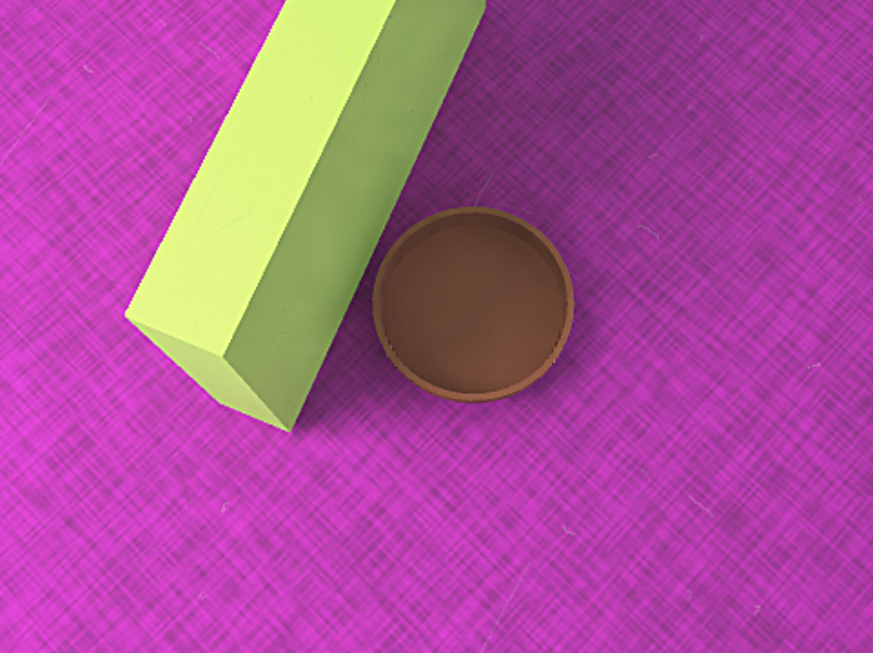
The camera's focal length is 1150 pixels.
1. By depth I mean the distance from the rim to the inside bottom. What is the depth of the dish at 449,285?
~0.4 inches
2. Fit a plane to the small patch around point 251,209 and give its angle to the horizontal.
~0°
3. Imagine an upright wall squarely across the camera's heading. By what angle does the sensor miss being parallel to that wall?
~75°
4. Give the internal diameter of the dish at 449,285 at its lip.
~2.3 inches
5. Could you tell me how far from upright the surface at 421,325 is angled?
~90°
